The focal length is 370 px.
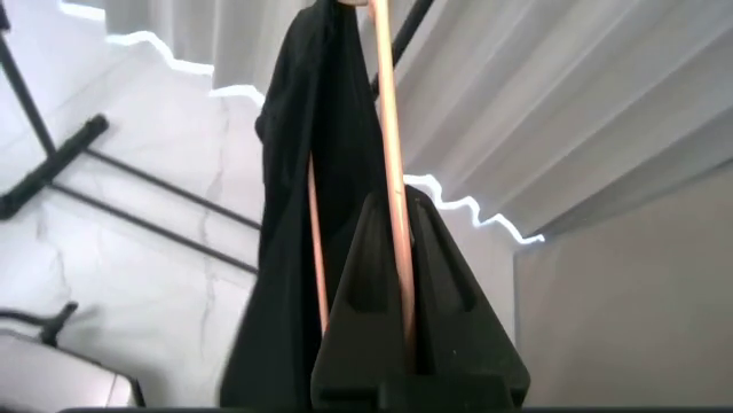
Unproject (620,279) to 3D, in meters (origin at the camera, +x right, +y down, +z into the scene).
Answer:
(0.782, 0.220, 1.120)

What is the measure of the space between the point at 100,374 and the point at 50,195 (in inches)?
23.82

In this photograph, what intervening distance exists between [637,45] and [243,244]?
1.20 metres

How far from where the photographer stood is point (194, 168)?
120.3 cm

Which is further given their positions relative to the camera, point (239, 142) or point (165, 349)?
point (239, 142)

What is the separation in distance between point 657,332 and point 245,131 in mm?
1395

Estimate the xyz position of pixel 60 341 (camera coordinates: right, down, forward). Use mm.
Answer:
(-704, 311, 847)

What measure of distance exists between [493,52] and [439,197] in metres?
0.63

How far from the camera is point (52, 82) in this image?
3.768 ft

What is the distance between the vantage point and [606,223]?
1.26 metres

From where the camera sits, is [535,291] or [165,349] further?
[535,291]

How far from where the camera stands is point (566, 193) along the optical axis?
1340mm

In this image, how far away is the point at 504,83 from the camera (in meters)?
1.11

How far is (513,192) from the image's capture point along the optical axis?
1416mm

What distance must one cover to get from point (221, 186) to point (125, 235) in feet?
1.02

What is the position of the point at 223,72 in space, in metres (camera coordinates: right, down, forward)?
(-0.515, -0.493, 1.356)

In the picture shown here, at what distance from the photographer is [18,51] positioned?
3.784 ft

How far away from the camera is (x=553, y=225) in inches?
58.54

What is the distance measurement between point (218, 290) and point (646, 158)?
4.443 ft

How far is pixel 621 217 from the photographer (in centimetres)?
123.3

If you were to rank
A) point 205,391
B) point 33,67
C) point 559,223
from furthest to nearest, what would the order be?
point 559,223
point 33,67
point 205,391

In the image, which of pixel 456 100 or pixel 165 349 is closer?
pixel 165 349

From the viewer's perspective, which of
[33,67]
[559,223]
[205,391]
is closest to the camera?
[205,391]
